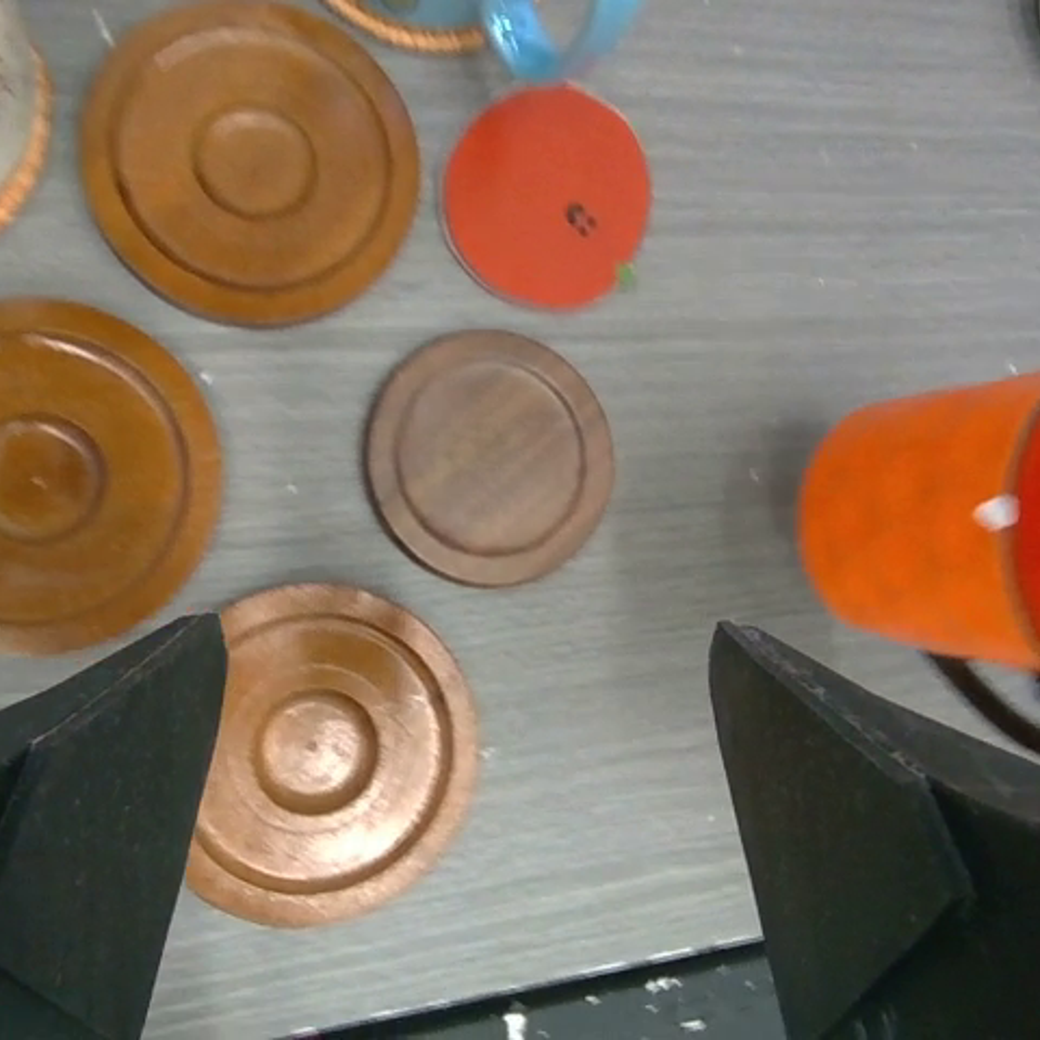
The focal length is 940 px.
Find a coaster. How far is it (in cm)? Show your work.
Pixel: (31, 443)
Opposite edges: (27, 300), (27, 653)
Size in the image = 653 - 300 = 353 px
Actual size ≈ 10.8 cm
Distance = focal length * actual size / size in the image = 940 * 10.8 / 353 = 28.8 cm
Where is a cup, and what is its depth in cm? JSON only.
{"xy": [999, 497], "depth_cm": 24.2}
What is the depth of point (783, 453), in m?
0.36
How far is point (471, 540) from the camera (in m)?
0.32
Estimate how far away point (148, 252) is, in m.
0.30
